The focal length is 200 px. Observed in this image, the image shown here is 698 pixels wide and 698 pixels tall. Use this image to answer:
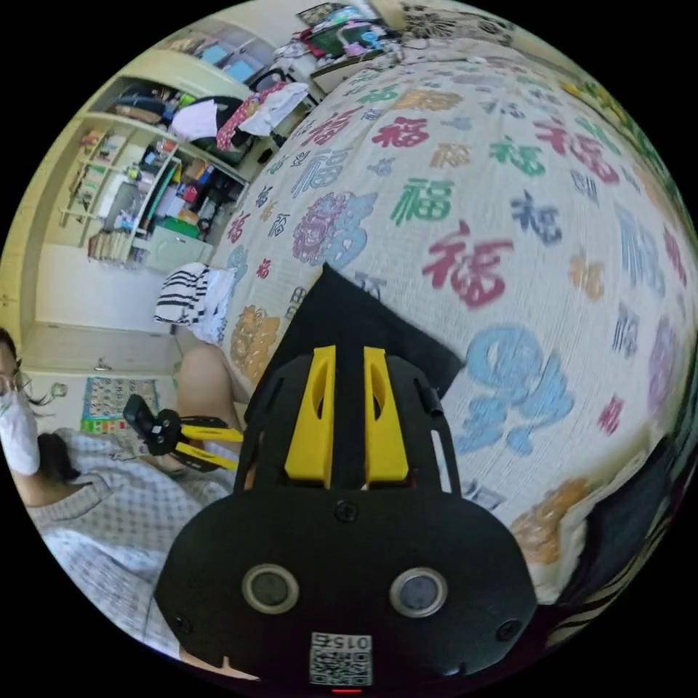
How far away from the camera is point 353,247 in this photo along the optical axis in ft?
1.032

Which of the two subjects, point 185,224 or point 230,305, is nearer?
point 230,305

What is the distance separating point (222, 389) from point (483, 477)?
602 mm

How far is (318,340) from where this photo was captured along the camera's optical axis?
0.324m

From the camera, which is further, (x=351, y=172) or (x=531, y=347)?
(x=351, y=172)

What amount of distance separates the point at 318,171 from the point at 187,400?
670 mm

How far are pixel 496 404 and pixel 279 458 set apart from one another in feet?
0.813

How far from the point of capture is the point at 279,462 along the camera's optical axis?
0.061m

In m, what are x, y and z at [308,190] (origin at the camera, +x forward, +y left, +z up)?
(0.384, 0.096, 0.384)

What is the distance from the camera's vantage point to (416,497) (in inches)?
1.84

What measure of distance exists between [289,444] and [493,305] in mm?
261

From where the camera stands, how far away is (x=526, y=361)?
0.188 metres

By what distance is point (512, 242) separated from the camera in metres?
0.192

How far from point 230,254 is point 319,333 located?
0.484 metres

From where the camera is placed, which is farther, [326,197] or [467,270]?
[326,197]

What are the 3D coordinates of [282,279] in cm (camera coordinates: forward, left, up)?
(39.8, 14.0, 15.7)

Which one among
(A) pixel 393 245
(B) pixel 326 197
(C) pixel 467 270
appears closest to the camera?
(C) pixel 467 270

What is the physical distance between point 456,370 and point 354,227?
0.284 meters

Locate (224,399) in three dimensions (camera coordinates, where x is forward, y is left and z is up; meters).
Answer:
(0.486, 0.340, -0.121)

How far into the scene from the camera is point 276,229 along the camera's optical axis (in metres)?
0.426

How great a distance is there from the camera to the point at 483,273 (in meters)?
0.216

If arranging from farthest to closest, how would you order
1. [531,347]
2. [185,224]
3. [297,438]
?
[185,224] → [531,347] → [297,438]

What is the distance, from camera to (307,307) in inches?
13.35
